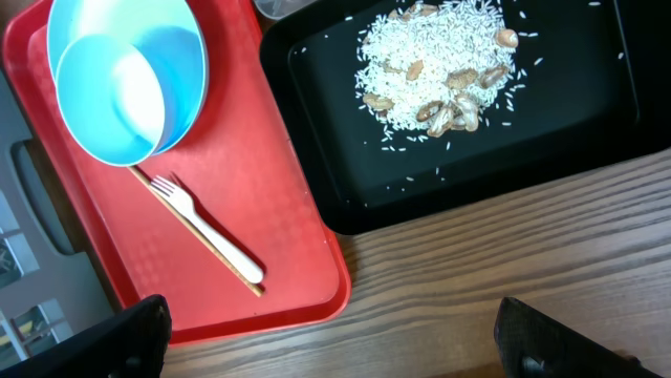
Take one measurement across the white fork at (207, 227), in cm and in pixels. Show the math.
Physical size ≈ 16.0 cm
Opposite edges: (156, 178), (261, 279)
Size in the image = √((261 − 156)² + (279 − 178)²) = 146 px
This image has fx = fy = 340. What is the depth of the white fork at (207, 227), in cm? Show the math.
Distance = focal length × physical size / size in the image = 340 × 16.0 / 146 = 37.3 cm
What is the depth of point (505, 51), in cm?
26.5
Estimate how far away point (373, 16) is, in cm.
28.3
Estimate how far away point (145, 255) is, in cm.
41.2
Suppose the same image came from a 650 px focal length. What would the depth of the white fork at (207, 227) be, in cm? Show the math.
Distance = focal length × physical size / size in the image = 650 × 16.0 / 146 = 71.2 cm
